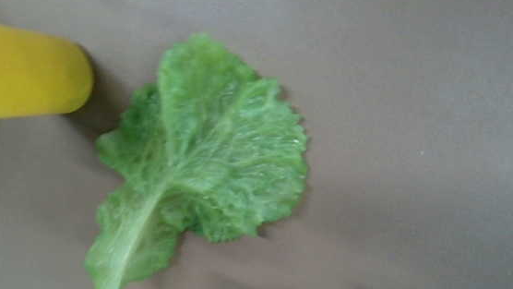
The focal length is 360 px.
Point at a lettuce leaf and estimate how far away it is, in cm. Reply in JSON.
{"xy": [198, 167], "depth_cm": 20.3}
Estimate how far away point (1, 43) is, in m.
0.168
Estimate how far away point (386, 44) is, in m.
0.178
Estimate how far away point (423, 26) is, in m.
0.172
